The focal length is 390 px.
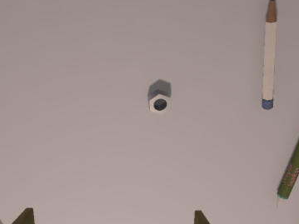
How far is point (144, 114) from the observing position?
1.016 feet

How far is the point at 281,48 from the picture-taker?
300 millimetres

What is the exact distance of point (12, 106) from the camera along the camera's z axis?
288 mm

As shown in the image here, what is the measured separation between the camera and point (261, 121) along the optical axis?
0.331 metres

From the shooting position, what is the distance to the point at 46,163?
0.318 metres

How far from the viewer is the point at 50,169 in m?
0.322

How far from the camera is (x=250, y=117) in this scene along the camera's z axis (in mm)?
327

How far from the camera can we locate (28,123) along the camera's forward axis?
29.7 cm

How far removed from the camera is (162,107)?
303 millimetres
